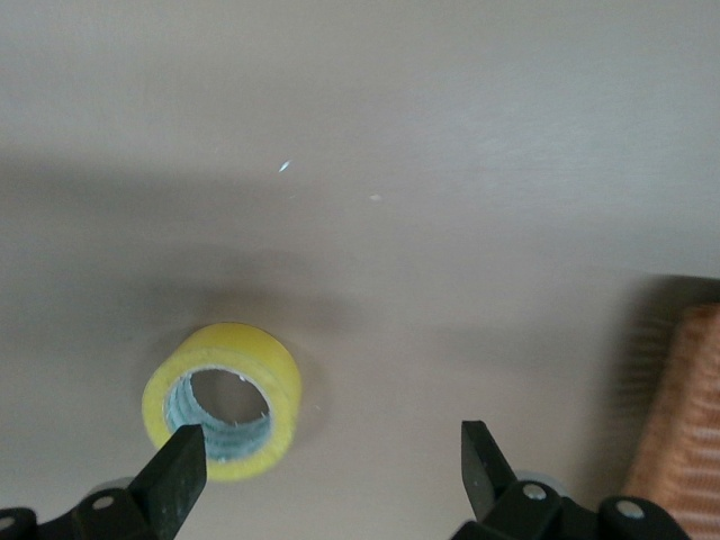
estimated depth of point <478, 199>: 31.6cm
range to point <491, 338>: 34.2cm
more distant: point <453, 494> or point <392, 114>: point <453, 494>
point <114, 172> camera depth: 30.2cm
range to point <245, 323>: 33.4cm
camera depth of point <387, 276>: 32.9cm
